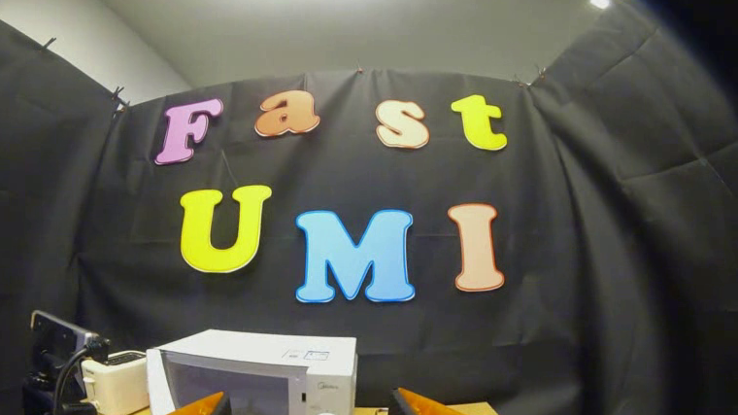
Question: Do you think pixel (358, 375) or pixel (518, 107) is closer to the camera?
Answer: pixel (358, 375)

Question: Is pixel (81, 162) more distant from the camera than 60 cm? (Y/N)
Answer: Y

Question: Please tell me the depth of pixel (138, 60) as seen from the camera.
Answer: 171 cm

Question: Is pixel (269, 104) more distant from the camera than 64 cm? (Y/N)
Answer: Y

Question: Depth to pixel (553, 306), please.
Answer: 83 cm

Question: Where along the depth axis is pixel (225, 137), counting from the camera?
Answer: 104 cm

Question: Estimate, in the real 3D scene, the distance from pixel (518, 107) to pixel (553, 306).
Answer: 88 cm

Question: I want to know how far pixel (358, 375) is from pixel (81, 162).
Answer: 142 cm

